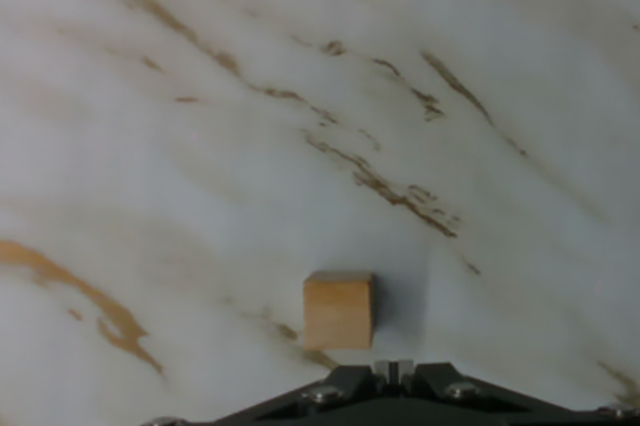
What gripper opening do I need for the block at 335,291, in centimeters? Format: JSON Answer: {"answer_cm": 3.0}
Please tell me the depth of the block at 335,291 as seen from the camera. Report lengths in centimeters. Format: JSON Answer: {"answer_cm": 31.8}
